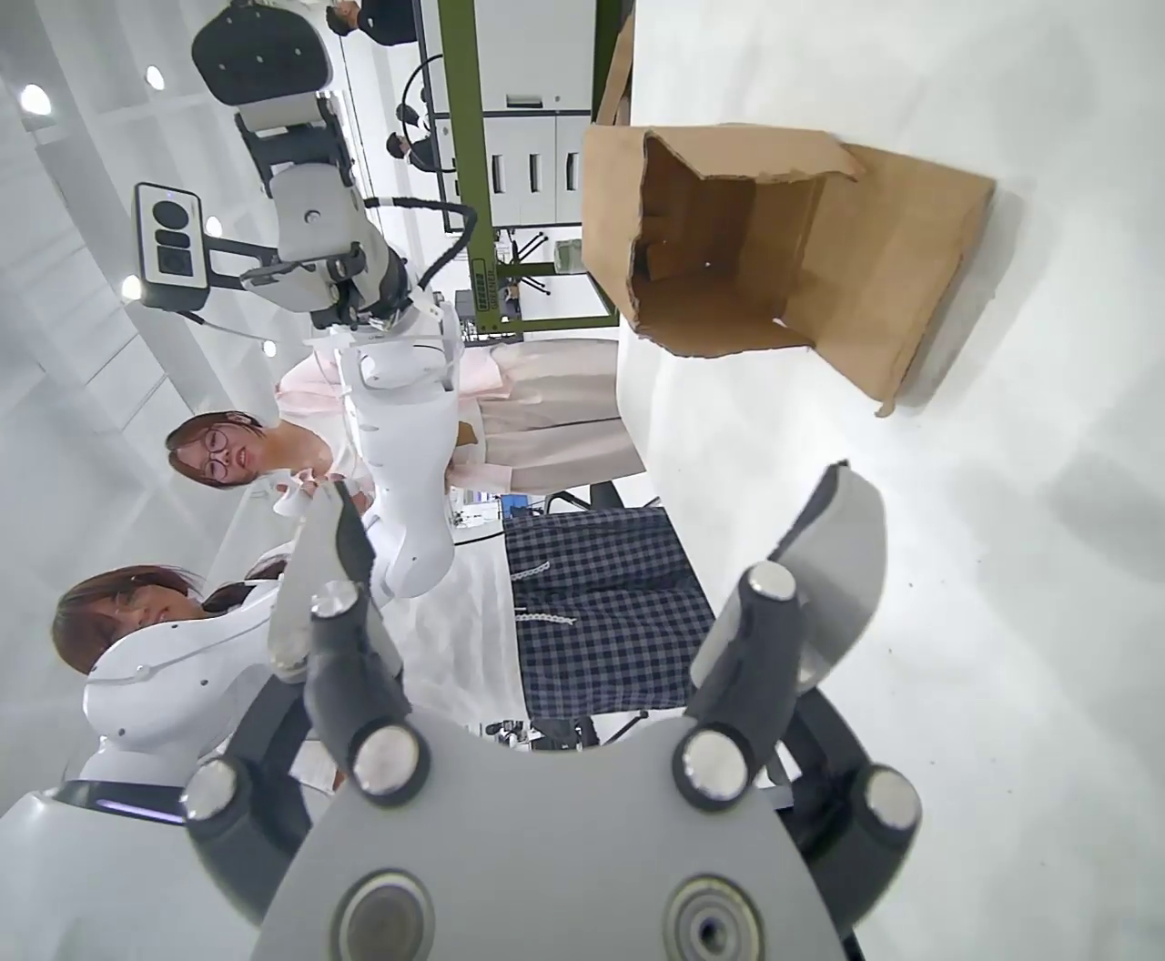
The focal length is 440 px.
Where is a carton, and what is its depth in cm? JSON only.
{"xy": [819, 262], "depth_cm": 18.5}
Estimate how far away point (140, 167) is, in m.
3.606
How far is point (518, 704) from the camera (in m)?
0.681
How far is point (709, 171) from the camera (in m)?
0.138
